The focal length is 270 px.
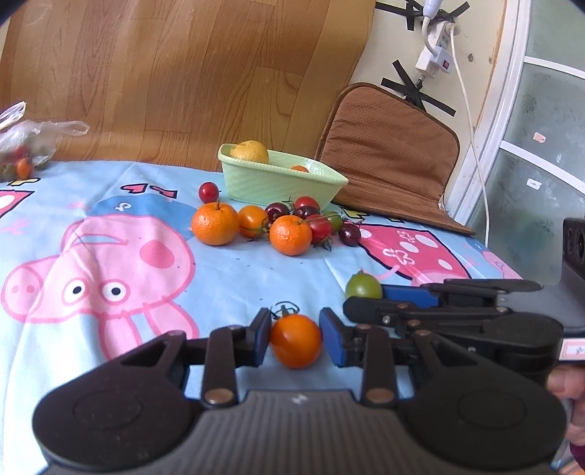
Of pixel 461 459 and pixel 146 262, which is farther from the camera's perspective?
pixel 146 262

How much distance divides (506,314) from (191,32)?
0.53 m

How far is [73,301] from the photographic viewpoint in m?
0.12

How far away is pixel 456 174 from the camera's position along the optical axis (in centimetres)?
64.8

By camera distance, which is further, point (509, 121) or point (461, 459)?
point (509, 121)

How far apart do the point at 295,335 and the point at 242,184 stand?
0.23 metres

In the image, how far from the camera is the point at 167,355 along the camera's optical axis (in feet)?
0.24

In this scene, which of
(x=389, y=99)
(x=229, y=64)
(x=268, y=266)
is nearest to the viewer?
(x=268, y=266)

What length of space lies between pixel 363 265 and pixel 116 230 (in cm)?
24.0

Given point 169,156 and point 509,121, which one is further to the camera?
point 509,121

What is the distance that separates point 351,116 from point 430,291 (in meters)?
0.41

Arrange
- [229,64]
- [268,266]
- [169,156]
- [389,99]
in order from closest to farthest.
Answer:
[268,266] → [229,64] → [169,156] → [389,99]

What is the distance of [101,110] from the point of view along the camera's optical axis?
1.129ft

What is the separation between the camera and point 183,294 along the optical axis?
0.17 m

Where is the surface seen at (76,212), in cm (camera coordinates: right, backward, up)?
(-22.7, -20.6, 4.0)

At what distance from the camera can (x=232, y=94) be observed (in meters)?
0.41

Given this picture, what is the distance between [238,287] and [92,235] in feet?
0.47

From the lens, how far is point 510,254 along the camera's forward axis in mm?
533

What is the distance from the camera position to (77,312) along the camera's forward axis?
118 mm

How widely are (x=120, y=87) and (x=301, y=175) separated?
0.37 meters

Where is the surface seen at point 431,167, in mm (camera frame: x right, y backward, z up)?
(324, -591, 206)

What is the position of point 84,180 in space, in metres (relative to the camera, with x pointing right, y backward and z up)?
(-0.291, -0.272, 0.097)

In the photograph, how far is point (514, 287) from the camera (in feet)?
0.50
